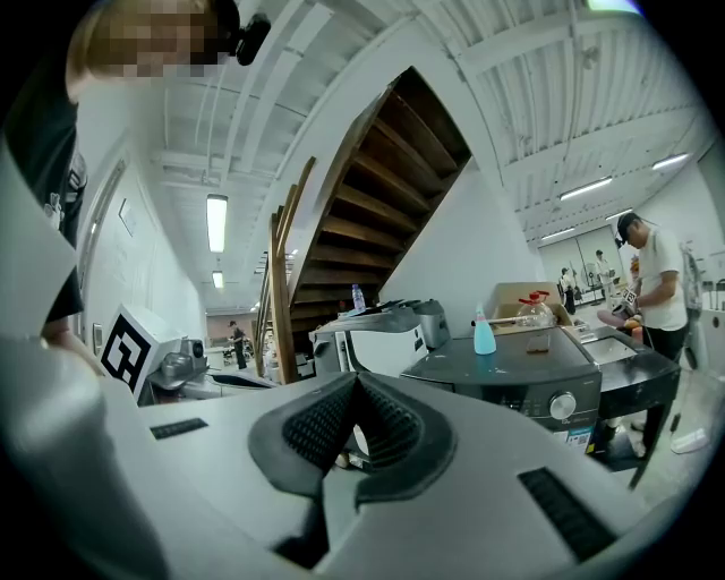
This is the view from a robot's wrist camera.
Q1. Along the viewing direction, how far away is the surface at (x=521, y=291)? I need it in meters.
A1. roughly 1.22 metres

Q2. Along the viewing direction, how far away is the surface at (x=455, y=378)? I need it in meters.
A2. roughly 0.43 metres

Q3. Checking: how far is the surface at (x=521, y=291) from the surface at (x=420, y=228)? I need it in meters.
A3. roughly 1.27 metres

Q4. How far apart, point to point, are the surface at (x=393, y=175) and the surface at (x=366, y=194)? I need it in meters.
A4. roughly 0.30 metres

